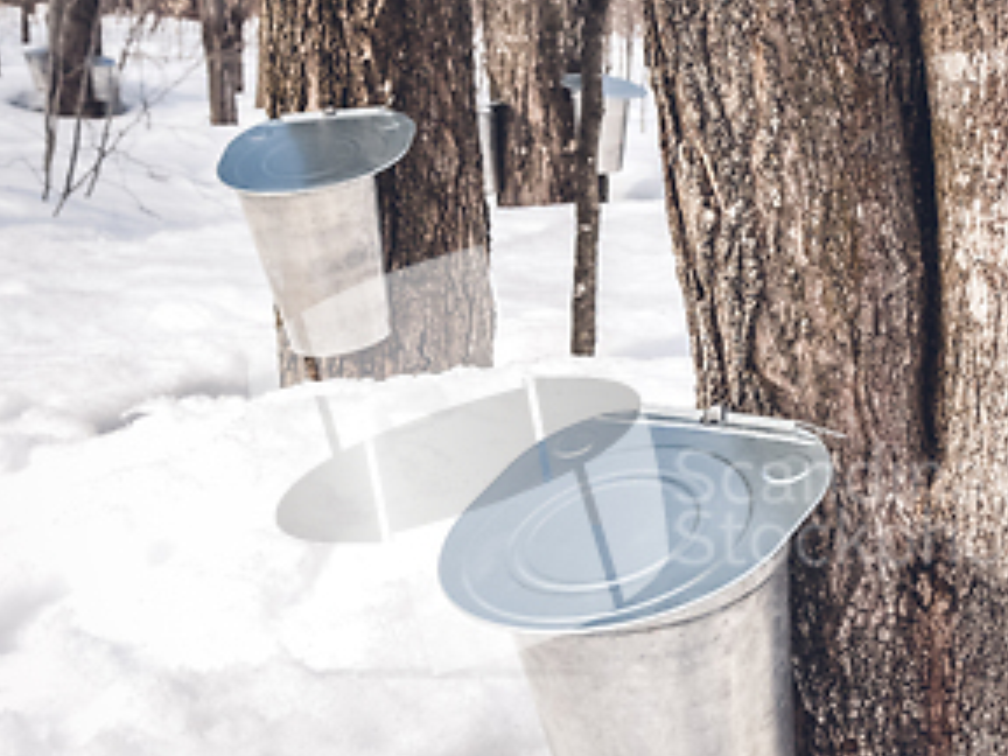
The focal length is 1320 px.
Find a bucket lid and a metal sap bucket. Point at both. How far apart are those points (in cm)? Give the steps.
Bucket lid: at (631, 519), depth ≈ 89.5 cm
Metal sap bucket: at (656, 645), depth ≈ 84.2 cm
Offset in the image plane ≈ 8.0 cm
Depth offset = 89.5 − 84.2 = 5.3 cm
Total distance = √(offset in the image plane² + depth offset²) = √(8.0² + 5.3²) = 9.6 cm
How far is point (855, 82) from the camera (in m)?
0.907
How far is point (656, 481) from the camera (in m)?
0.917
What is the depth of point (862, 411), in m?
0.952
